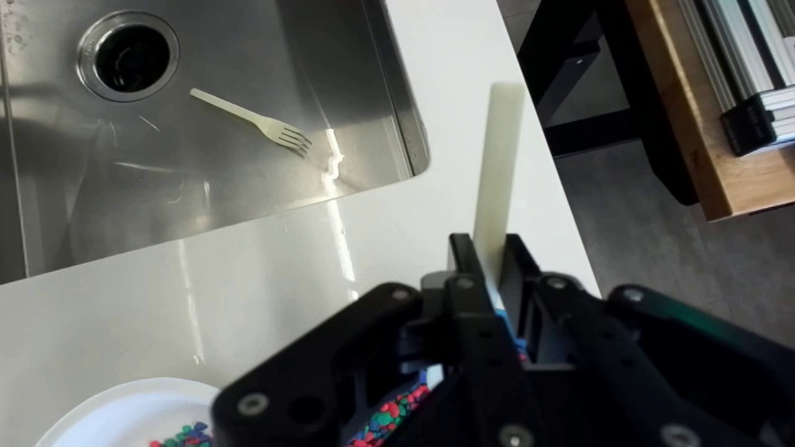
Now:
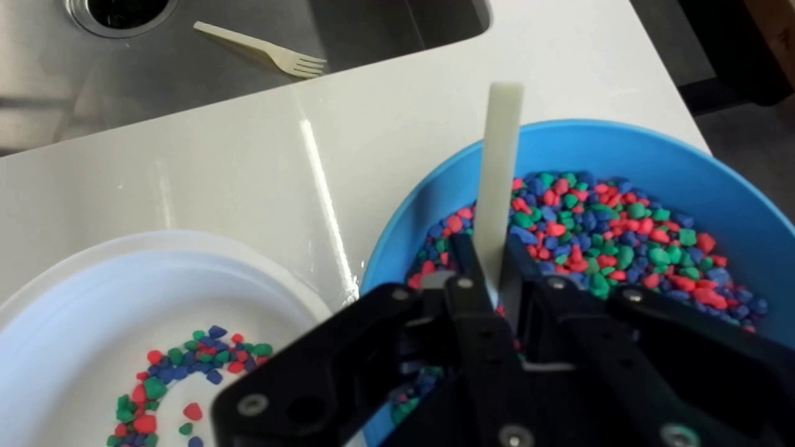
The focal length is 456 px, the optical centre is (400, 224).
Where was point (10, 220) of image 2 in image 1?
[43, 329]
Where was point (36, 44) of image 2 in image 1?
[51, 107]
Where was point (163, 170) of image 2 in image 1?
[159, 291]
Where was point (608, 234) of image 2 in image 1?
hidden
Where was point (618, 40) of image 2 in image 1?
[534, 183]
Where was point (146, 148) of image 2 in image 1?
[146, 271]
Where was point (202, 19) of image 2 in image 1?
[198, 86]
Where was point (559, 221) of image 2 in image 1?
hidden
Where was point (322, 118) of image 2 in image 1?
[285, 248]
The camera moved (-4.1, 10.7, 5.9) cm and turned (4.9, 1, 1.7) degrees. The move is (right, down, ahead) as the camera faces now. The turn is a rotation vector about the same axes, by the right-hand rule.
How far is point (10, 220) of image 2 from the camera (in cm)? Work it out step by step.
In image 1: (43, 329)
Lens distortion: small
With the camera's turn undone = (43, 329) rotated by (-4.9, -1, -1.7) degrees = (25, 384)
Disparity in y = 384 − 220 = 164 px
Pixels from centre = 384 − 224 = 160 px
Depth = (focal length × move down − pixels from centre × move ahead) / disparity = (456 × 10.7 − 160 × 5.9) / 164 = (4879.2 − 944) / 164 = 3935.2 / 164 = 24.0 cm
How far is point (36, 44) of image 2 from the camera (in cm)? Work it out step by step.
In image 1: (51, 107)
Lens distortion: small
With the camera's turn undone = (51, 107) rotated by (-4.9, -1, -1.7) degrees = (42, 157)
Disparity in y = 157 − 44 = 113 px
Pixels from centre = 157 − 224 = -67 px
Depth = (focal length × move down − pixels from centre × move ahead) / disparity = (456 × 10.7 − (-67) × 5.9) / 113 = (4879.2 − (-395.3)) / 113 = 5274.5 / 113 = 46.7 cm
